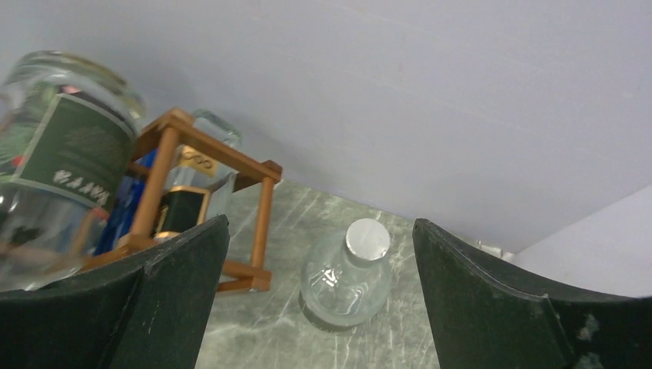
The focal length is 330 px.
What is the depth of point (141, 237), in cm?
23.0
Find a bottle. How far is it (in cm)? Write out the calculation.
Pixel: (346, 284)
Endpoints: (301, 274), (391, 274)
Apparent size = 391 - 301 = 90 px
Actual size ~ 9.1 cm
Depth = focal length * actual size / apparent size = 330 * 9.1 / 90 = 33.4 cm
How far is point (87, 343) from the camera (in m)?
0.065
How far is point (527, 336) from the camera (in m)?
0.062
